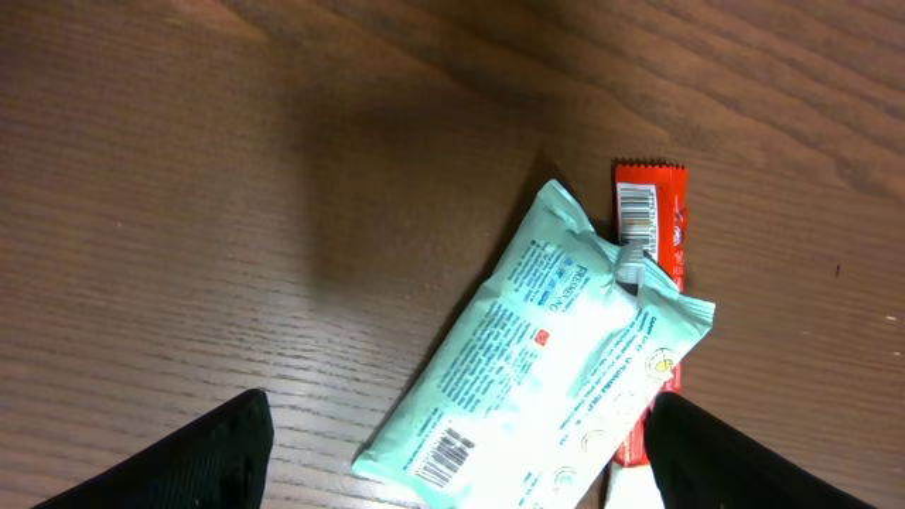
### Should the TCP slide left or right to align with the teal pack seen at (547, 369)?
right

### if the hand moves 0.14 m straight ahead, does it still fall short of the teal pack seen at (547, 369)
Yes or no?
no

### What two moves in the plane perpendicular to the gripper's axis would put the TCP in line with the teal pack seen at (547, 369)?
0.033 m right, 0.036 m down

